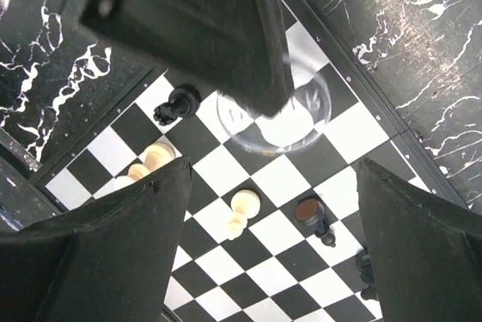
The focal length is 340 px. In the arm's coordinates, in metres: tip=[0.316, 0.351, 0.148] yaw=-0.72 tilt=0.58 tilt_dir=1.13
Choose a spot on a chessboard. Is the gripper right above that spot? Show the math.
Chessboard: at (276, 275)
Where the gripper would land: (302, 97)
Error right in the picture ≈ -0.019 m
Error up in the picture ≈ -0.164 m
Picture right, in the arm's axes = (cos(yaw), sin(yaw)) = (cos(-0.72), sin(-0.72)) = (0.752, -0.659)
Picture up, in the arm's axes = (-sin(yaw), cos(yaw)) = (0.659, 0.752)
Move = error right · picture right + error up · picture up = -0.019 · (0.752, -0.659) + (-0.164) · (0.659, 0.752) = (-0.122, -0.111) m
New position = tip + move = (0.316, 0.351) + (-0.122, -0.111) = (0.194, 0.240) m
Length of the move = √((-0.122)² + (-0.111)²) = 0.165 m
Lined up (within 0.02 m)? 0.165 ≥ 0.02, so no
